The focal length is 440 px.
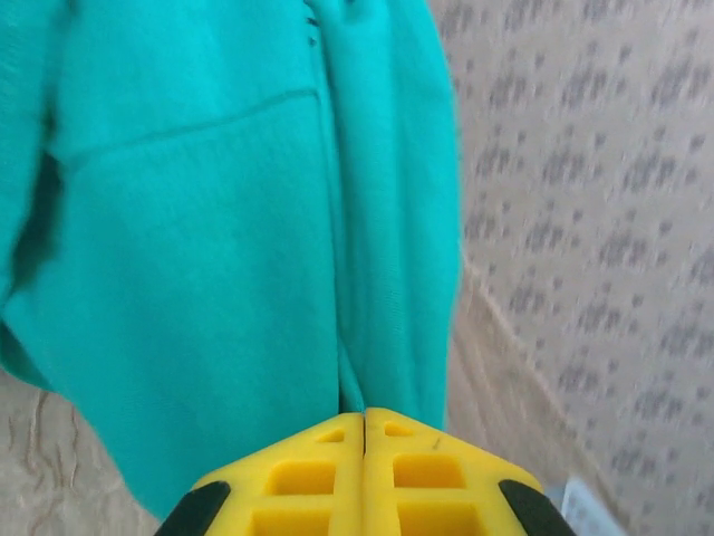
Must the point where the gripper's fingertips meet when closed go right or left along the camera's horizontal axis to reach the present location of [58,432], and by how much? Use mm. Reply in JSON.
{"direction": "left", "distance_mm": 172}

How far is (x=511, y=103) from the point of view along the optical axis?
20.83 inches

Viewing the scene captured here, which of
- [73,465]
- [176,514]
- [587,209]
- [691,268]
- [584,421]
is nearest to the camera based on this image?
[176,514]

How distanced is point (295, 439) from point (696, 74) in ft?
1.706

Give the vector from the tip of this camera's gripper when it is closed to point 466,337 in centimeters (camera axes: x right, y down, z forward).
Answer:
(12.6, 4.6, 41.8)

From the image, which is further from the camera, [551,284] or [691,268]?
[551,284]

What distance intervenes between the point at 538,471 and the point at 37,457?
1.491ft

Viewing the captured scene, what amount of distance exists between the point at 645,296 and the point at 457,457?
511mm

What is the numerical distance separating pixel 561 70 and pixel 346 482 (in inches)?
21.42

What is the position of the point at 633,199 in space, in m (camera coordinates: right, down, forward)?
(0.298, -0.075, 0.469)

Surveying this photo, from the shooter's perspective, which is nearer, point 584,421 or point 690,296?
point 690,296

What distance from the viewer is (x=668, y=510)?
0.514 metres

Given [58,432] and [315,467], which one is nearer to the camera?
[315,467]

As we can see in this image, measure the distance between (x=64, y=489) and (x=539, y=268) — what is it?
20.35 inches

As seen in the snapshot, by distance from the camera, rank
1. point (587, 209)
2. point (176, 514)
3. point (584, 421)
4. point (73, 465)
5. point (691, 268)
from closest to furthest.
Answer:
1. point (176, 514)
2. point (73, 465)
3. point (691, 268)
4. point (587, 209)
5. point (584, 421)

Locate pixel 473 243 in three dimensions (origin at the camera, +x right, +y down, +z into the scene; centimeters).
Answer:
(15.9, -3.4, 60.4)

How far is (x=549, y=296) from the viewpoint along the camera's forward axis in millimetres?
551

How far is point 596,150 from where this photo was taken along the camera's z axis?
481mm

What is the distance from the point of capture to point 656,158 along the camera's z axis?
1.466 ft

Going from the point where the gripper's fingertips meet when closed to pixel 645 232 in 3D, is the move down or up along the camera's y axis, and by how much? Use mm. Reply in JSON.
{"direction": "up", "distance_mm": 74}

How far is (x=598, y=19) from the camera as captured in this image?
45.3 centimetres

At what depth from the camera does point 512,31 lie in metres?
0.510

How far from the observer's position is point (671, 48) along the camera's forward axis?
1.380 ft

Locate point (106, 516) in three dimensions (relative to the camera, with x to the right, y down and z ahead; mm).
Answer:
(-140, 138, 240)

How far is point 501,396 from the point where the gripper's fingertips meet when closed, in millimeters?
449

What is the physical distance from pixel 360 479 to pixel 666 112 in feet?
1.698

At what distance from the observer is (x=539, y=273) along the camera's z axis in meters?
0.553
